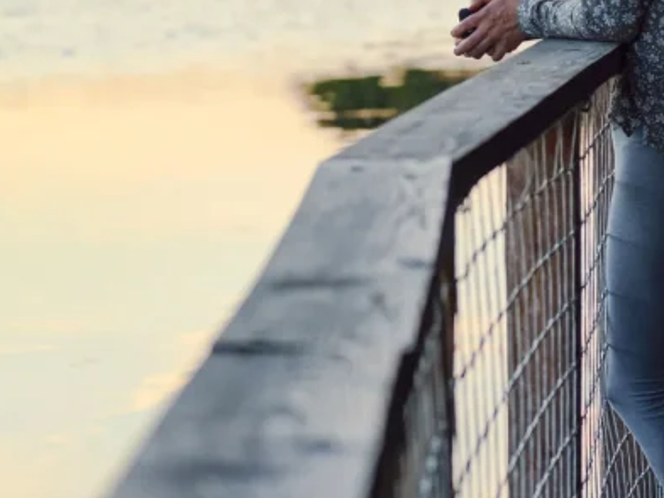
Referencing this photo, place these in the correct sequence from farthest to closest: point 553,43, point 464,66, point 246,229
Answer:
point 464,66 → point 246,229 → point 553,43

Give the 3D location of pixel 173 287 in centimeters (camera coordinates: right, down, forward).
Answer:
(-130, 31, 2047)

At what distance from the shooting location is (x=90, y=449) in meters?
15.9

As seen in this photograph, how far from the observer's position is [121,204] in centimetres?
2540

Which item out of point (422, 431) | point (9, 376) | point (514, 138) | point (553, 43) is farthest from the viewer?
point (9, 376)

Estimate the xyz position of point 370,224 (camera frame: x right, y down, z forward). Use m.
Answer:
(0.03, -0.02, 2.01)

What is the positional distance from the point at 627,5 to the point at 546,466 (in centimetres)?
67

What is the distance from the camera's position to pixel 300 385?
5.12ft

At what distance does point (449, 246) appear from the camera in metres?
2.17

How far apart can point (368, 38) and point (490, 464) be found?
129ft

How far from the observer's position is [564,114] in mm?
3225

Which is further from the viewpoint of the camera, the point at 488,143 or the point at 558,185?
the point at 558,185

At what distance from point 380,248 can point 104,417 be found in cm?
1475

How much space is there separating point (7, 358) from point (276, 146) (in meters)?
11.3

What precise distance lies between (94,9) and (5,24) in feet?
10.7

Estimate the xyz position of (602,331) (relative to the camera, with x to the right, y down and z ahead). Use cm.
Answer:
(47, 14, 437)

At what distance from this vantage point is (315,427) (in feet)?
4.89

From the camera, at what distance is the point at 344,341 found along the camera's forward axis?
5.47 ft

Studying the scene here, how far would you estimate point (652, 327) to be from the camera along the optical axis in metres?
3.58

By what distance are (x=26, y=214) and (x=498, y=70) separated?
22.2 m

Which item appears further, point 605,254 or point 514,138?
point 605,254

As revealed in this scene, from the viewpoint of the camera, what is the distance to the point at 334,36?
140ft

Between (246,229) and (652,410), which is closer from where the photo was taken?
(652,410)
